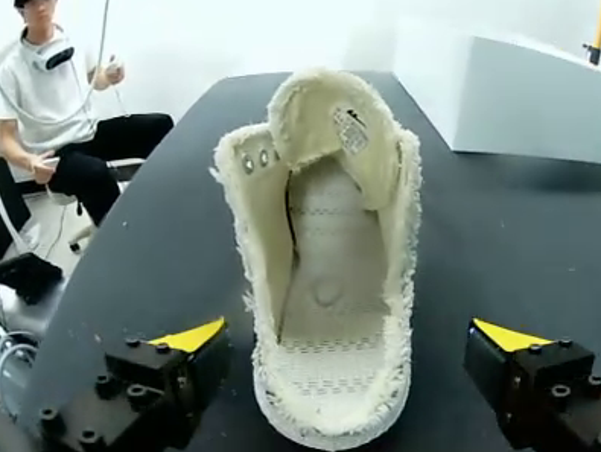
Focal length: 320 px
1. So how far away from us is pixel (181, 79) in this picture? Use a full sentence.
The distance between the lens and pixel (181, 79) is 1395 mm.
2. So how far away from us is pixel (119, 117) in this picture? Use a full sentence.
The distance between the lens and pixel (119, 117) is 1118 mm.
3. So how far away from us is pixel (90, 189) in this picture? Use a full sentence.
The distance between the lens and pixel (90, 189) is 953 mm.
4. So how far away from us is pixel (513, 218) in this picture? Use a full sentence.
The distance between the lens and pixel (513, 218) is 242 mm.
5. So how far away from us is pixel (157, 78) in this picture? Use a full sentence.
The distance between the lens and pixel (157, 78) is 1380 mm.
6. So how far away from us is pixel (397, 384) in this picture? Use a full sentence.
The distance between the lens and pixel (397, 384) is 107 mm.
